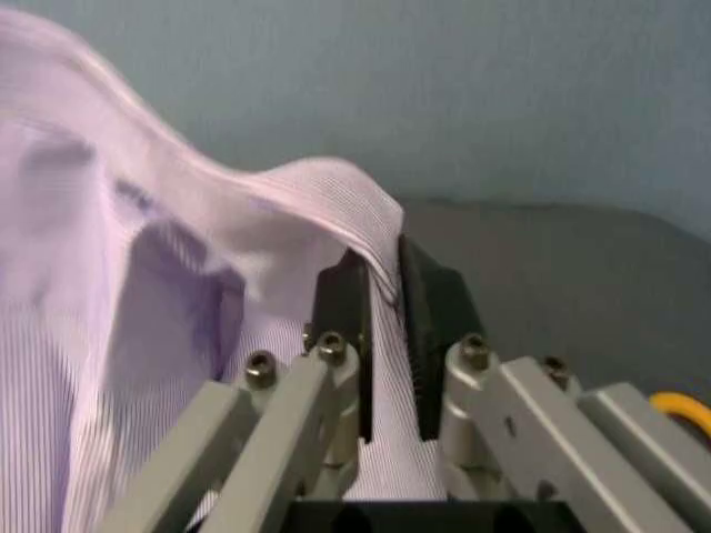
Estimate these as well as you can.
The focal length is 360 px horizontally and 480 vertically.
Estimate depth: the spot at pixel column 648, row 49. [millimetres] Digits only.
296
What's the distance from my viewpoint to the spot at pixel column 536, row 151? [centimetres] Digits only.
37
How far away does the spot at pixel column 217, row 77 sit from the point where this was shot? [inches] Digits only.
15
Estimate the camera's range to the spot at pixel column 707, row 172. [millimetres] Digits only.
341
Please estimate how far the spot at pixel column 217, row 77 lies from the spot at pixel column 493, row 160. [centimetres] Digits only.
31
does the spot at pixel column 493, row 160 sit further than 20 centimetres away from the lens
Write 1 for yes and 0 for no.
1
